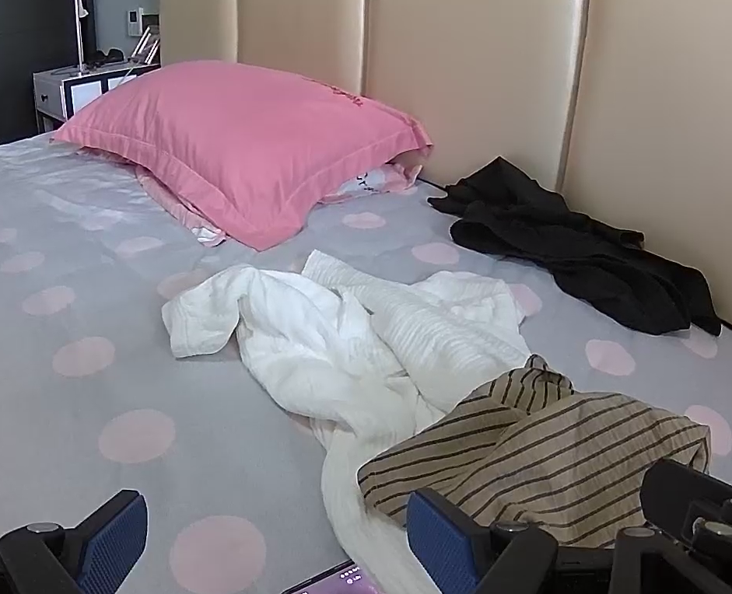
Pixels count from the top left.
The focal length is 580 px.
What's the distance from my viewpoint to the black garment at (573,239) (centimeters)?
80.7

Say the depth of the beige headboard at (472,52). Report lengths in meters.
0.940

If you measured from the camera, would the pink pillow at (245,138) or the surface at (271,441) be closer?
surface at (271,441)

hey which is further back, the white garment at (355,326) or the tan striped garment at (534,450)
white garment

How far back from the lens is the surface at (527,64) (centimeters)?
87.7

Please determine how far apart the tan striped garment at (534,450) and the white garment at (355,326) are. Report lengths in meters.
0.294

